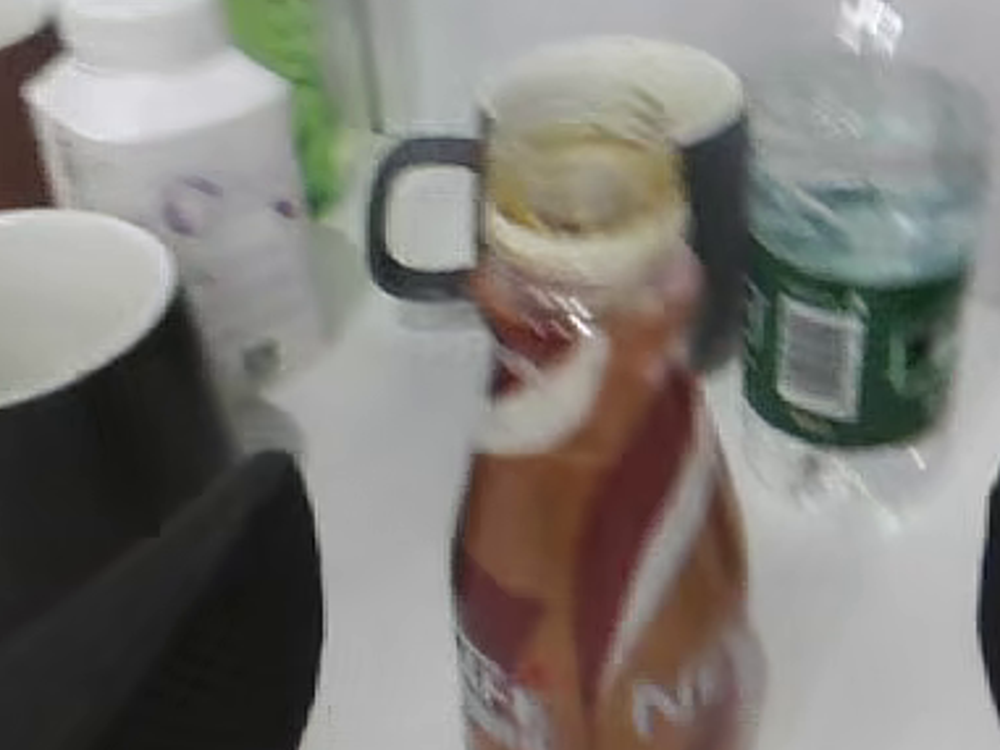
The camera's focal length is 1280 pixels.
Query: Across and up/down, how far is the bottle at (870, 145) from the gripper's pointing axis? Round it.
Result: Right: 5 cm and down: 2 cm.
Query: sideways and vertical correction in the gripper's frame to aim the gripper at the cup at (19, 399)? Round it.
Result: Left: 12 cm and down: 5 cm.
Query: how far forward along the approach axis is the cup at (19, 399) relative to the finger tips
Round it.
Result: 12 cm.
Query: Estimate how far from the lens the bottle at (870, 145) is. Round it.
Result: 29 cm.
